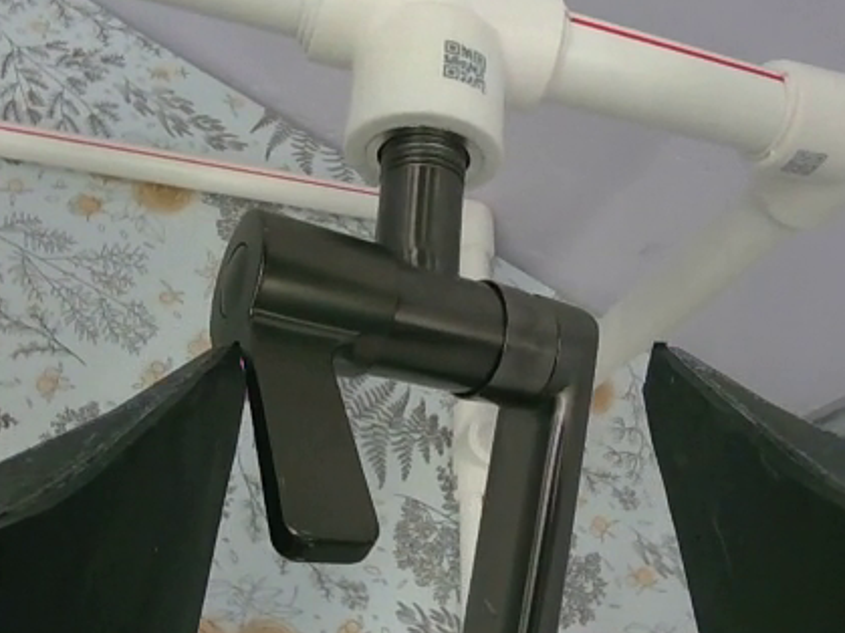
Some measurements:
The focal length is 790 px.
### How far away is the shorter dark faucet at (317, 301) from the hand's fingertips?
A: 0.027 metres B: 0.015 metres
A: 0.027 metres

